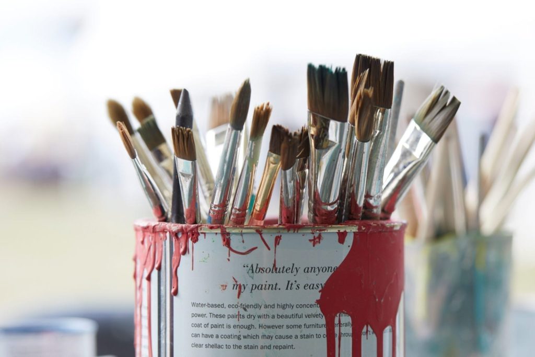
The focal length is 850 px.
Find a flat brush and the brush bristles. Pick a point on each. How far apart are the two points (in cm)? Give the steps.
Flat brush: at (379, 136), depth ≈ 35.3 cm
Brush bristles: at (328, 92), depth ≈ 33.7 cm
Difference across the image ≈ 2.8 cm
Depth difference = 35.3 - 33.7 = 1.6 cm
Straight-line distance = sqrt(difference across the image^2 + depth difference^2) = sqrt(2.8^2 + 1.6^2) = 3.2 cm
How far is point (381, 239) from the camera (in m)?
0.349
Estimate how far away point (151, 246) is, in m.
0.354
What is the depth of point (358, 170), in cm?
34.5
